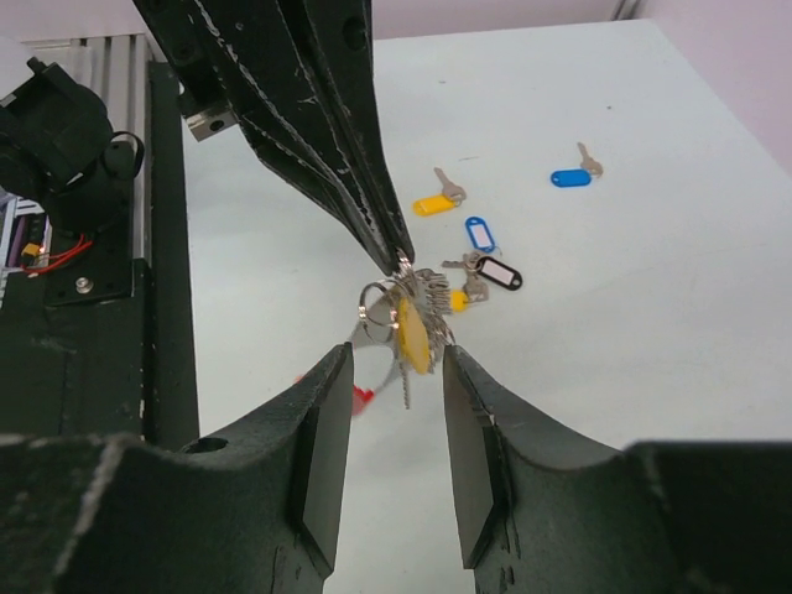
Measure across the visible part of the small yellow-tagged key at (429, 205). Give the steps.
Real size ≈ 4.5 cm
Edges: (413, 210), (453, 200)
Apparent size = √((453 - 413)² + (210 - 200)²) = 41 px
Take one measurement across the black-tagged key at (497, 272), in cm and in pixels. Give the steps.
Real size ≈ 4.8 cm
Edges: (477, 262), (522, 284)
Apparent size = √((522 - 477)² + (284 - 262)²) = 50 px
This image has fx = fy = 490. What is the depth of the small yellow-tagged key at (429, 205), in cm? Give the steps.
Depth = focal length · real size / apparent size = 490 · 4.5 / 41 = 53.8 cm
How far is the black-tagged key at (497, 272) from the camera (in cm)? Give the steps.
Depth = focal length · real size / apparent size = 490 · 4.8 / 50 = 47.0 cm
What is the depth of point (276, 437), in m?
0.079
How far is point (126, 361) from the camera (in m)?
0.402
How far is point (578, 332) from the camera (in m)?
0.453
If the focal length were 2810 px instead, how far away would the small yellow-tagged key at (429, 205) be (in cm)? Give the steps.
Depth = focal length · real size / apparent size = 2810 · 4.5 / 41 = 308.4 cm
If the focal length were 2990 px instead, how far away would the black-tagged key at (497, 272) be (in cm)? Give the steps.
Depth = focal length · real size / apparent size = 2990 · 4.8 / 50 = 287.0 cm
